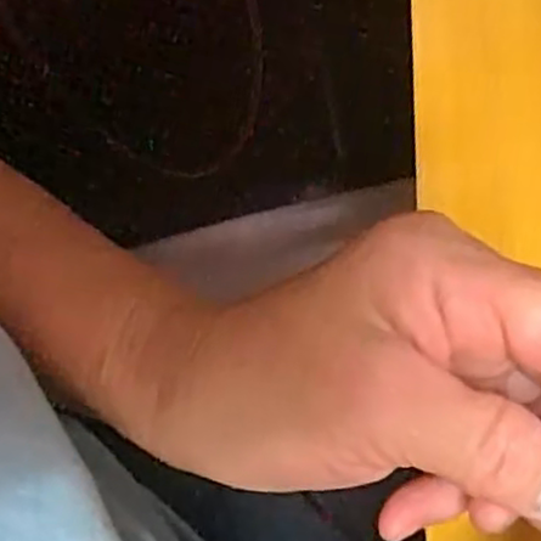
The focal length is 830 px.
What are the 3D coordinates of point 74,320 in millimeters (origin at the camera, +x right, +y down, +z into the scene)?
(-53, 14, 239)

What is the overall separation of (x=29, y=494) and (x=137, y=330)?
4.9cm

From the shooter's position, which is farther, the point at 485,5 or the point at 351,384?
the point at 485,5

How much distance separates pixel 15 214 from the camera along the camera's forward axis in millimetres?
286

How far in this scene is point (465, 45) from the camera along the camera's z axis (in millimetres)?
455

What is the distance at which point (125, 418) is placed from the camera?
22.3 cm

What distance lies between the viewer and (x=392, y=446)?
7.33 inches

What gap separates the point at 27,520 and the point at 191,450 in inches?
1.58

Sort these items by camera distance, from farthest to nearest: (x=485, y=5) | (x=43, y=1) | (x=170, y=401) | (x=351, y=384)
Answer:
(x=43, y=1)
(x=485, y=5)
(x=170, y=401)
(x=351, y=384)

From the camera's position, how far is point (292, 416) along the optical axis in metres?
0.191

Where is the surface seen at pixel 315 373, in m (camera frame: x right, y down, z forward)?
(0.010, 0.024, 0.190)

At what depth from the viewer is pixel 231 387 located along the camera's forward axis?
202 mm

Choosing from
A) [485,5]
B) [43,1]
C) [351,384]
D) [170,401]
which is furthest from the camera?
[43,1]

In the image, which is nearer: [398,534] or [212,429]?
[212,429]

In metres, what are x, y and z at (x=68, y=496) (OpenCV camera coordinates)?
(-0.049, 0.055, 0.211)

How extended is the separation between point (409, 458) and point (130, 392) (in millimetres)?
76

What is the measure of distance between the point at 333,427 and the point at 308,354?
18 mm

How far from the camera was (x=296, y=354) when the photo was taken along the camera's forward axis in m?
0.193

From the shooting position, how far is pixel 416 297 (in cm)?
18.9

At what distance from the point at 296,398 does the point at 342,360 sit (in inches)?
0.55

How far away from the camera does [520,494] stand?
0.187 m

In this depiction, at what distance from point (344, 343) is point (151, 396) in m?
0.057

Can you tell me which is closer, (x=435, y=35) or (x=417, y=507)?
(x=417, y=507)
